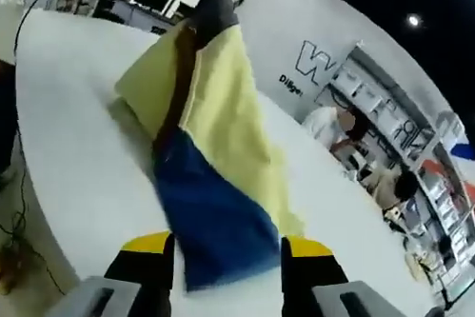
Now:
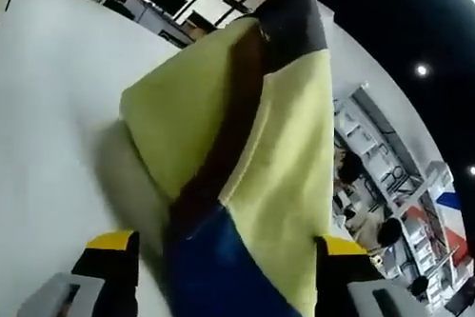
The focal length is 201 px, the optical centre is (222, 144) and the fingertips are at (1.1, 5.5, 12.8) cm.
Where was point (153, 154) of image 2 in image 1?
[146, 113]
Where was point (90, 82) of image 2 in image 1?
[96, 77]
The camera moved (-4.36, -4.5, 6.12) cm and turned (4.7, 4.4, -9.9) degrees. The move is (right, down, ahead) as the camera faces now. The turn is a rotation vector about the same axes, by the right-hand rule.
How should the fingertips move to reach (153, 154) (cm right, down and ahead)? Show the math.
Same point in image 1: (146, 113)
Lens distortion: too large to triangulate
Estimated depth: about 16.7 cm
Right of the camera: about -6.0 cm
Down from the camera: about 0.9 cm
Offset = (right, down, depth) - fingertips = (-6.0, 0.9, 16.7) - (1.1, 5.5, 12.8) = (-7.1, -4.6, 3.9) cm
Between the fingers? no
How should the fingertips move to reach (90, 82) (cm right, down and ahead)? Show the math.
Same point in image 1: (96, 77)
Lens distortion: too large to triangulate
Estimated depth: about 19.6 cm
Right of the camera: about -15.9 cm
Down from the camera: about -7.5 cm
Offset = (right, down, depth) - fingertips = (-15.9, -7.5, 19.6) - (1.1, 5.5, 12.8) = (-17.0, -13.0, 6.8) cm
Between the fingers? no
